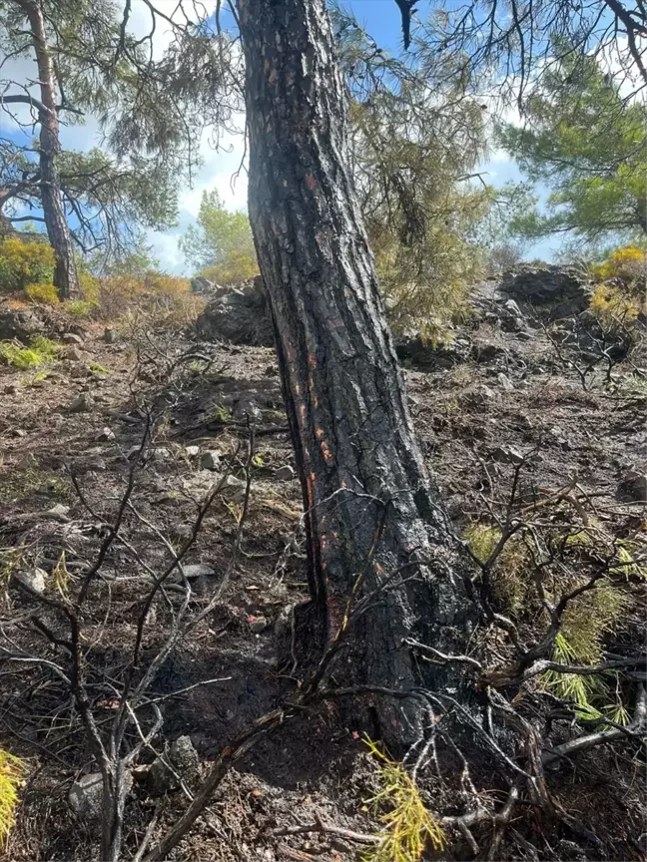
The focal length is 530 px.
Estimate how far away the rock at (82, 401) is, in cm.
396.7
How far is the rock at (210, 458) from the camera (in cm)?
299.6
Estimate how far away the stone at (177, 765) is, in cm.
119.8
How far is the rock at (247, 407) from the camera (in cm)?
386.3
